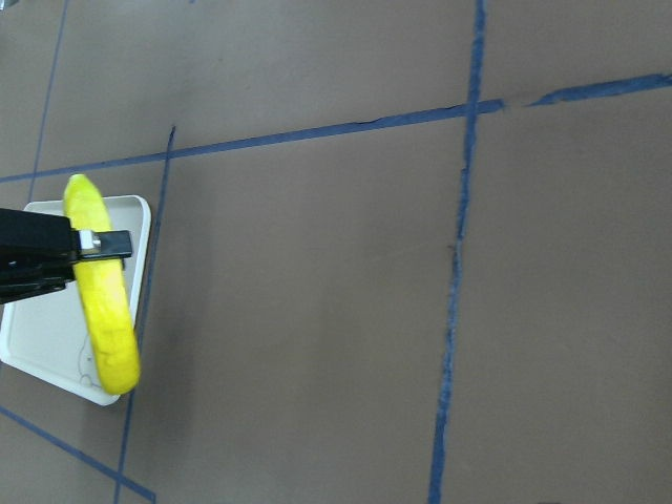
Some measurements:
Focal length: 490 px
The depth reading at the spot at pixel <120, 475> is 58.1 centimeters.
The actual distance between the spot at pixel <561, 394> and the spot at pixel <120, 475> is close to 51.6 centimeters.
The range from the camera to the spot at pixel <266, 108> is 52.1 centimeters.
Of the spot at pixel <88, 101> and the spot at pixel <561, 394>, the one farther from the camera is the spot at pixel <88, 101>.
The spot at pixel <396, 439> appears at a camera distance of 37.8 centimeters.
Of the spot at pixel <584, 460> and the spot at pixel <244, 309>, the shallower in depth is the spot at pixel <584, 460>.
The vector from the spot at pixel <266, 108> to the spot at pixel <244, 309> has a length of 21.5 centimeters.
